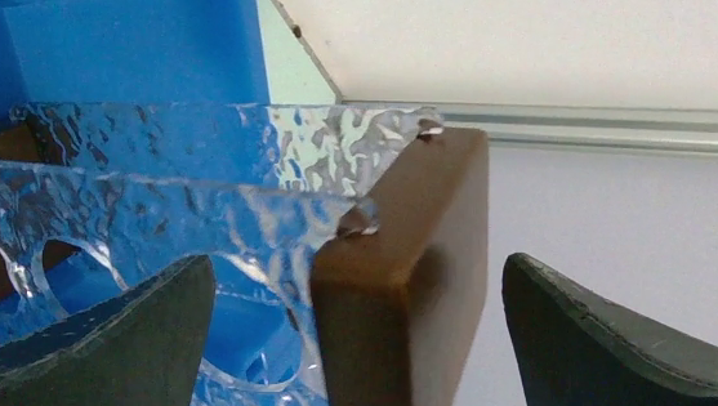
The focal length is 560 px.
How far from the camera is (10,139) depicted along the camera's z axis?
0.706ft

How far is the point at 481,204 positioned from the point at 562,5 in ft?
0.928

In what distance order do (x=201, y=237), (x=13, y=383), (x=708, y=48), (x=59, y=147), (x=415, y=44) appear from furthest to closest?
(x=415, y=44) > (x=708, y=48) > (x=59, y=147) > (x=201, y=237) > (x=13, y=383)

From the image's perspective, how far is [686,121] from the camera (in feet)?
1.491

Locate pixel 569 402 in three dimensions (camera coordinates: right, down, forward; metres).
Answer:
(0.037, 0.035, 0.097)

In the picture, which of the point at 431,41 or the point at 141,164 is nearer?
the point at 141,164

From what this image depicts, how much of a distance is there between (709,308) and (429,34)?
30.1cm

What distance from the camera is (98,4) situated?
19.6 cm

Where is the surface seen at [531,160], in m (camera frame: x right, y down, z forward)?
(0.158, -0.039, 0.508)

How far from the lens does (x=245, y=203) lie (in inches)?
4.81

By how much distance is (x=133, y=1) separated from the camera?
19.1cm

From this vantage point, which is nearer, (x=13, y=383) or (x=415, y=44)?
(x=13, y=383)

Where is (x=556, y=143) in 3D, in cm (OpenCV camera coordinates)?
(18.0, -5.4, 50.5)

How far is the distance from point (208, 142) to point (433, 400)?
123mm

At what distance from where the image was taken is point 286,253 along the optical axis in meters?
0.123

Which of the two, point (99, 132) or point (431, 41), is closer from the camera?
point (99, 132)

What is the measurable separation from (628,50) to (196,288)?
388 mm

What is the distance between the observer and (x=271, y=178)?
196 millimetres

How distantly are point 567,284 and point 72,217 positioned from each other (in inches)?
4.81

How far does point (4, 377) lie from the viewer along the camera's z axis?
65mm

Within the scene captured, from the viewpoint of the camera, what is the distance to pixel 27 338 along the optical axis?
0.088 m

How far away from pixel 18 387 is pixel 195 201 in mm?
69

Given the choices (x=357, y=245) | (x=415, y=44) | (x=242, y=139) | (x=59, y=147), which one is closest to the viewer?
(x=357, y=245)
